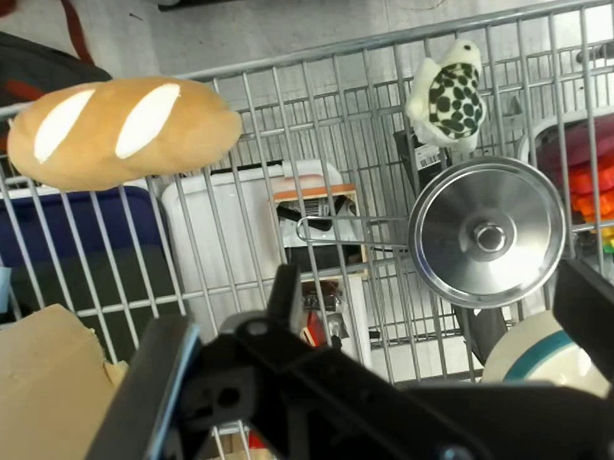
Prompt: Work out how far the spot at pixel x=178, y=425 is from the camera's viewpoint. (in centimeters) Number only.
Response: 8.8

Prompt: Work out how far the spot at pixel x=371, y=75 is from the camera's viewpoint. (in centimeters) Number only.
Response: 96.9

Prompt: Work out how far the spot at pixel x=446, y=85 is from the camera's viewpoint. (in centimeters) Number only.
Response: 28.0

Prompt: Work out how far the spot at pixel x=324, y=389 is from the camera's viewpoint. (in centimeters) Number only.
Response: 8.8

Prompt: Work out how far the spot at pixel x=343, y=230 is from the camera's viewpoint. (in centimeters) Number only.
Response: 72.9

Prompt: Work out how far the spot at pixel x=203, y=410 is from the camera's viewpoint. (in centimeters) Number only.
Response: 11.1

